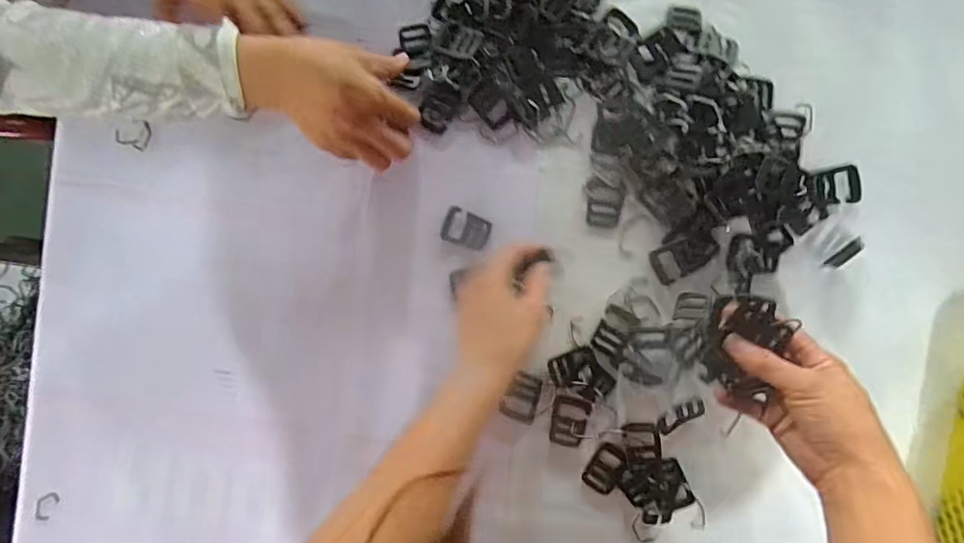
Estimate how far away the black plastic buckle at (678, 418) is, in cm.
44.8
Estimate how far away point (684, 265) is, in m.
0.45
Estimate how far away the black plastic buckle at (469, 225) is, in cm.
47.3
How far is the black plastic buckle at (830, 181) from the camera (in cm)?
44.2
